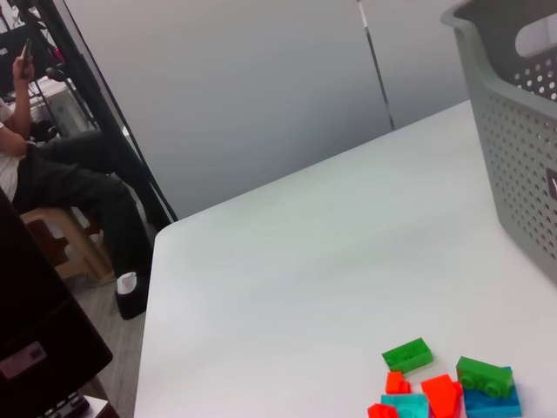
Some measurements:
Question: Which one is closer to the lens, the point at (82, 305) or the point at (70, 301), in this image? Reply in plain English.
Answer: The nearer one is the point at (70, 301).

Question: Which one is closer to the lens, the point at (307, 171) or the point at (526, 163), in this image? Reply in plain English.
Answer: The nearer one is the point at (526, 163).

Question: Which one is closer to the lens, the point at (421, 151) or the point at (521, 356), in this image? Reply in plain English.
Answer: The nearer one is the point at (521, 356).

